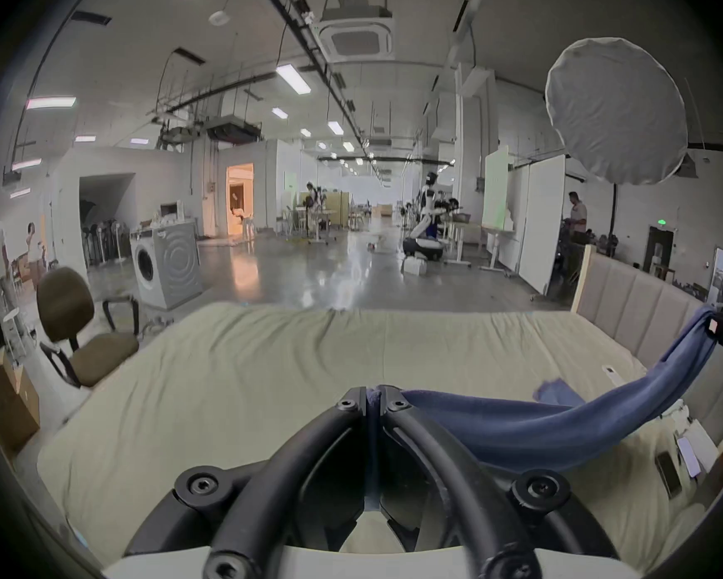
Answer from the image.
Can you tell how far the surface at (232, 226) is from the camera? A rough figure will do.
261 in
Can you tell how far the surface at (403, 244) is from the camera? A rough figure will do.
160 in
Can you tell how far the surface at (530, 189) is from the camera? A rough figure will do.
104 in
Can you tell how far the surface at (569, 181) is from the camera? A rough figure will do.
226 in
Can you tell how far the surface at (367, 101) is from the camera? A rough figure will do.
229 in
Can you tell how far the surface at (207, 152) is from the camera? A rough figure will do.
217 in
